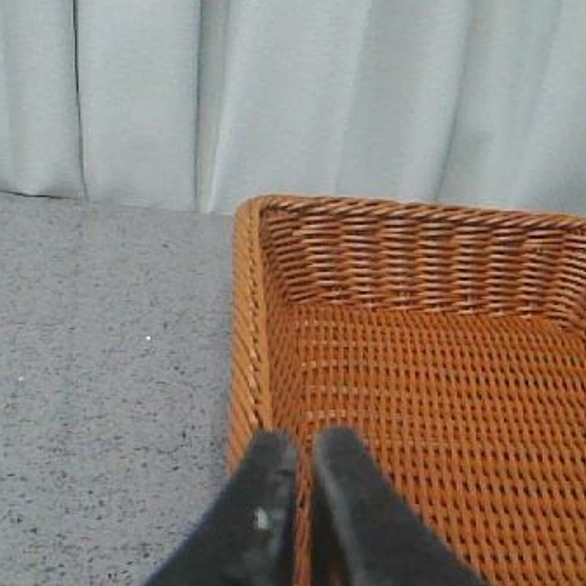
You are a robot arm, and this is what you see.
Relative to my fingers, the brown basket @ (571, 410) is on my right.
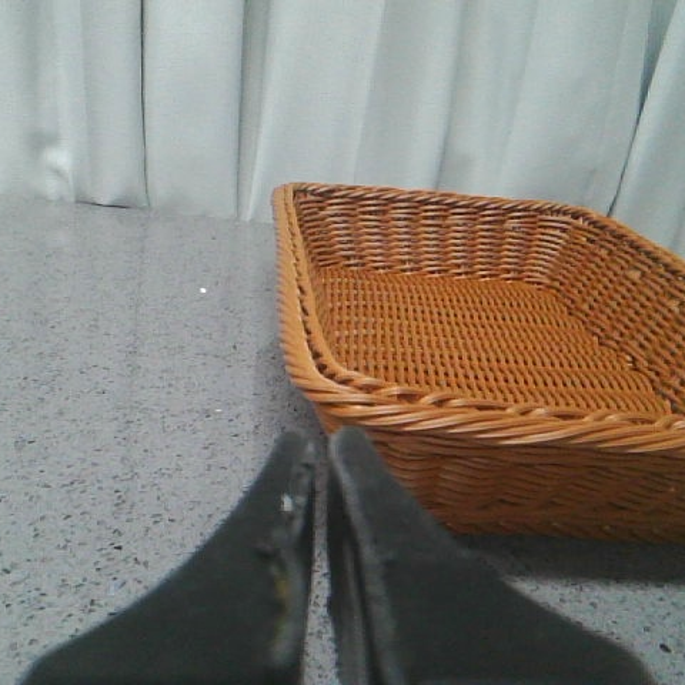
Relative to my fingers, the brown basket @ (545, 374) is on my right.
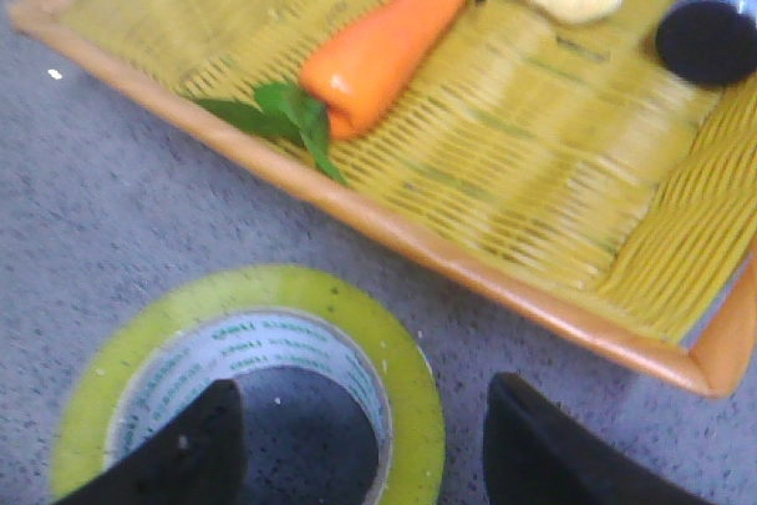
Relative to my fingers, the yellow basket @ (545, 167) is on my right.
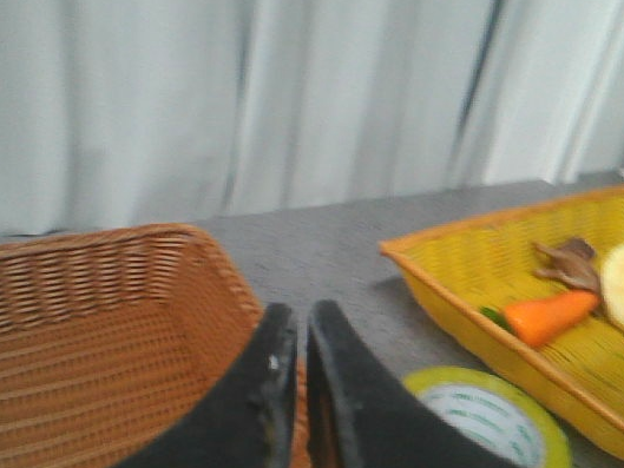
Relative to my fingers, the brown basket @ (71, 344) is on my left.
